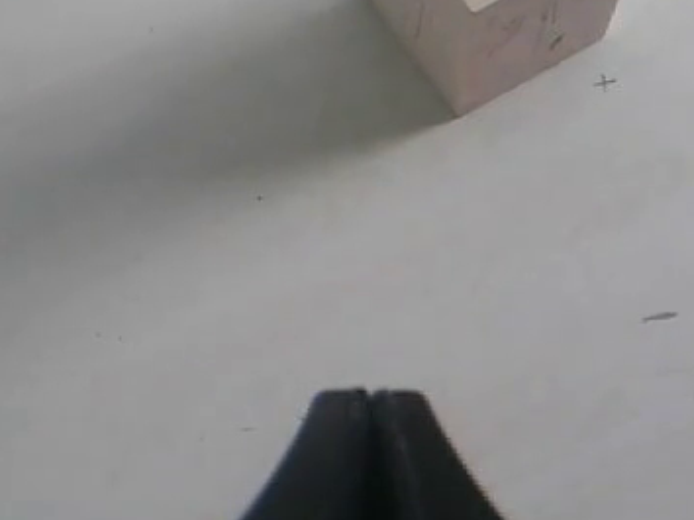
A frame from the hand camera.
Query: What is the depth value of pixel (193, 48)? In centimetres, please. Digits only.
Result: 42.9
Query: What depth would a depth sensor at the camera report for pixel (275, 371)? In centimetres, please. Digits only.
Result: 37.4
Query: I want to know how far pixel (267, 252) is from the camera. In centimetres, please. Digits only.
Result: 39.2
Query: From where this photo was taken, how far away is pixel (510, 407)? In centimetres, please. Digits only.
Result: 36.4
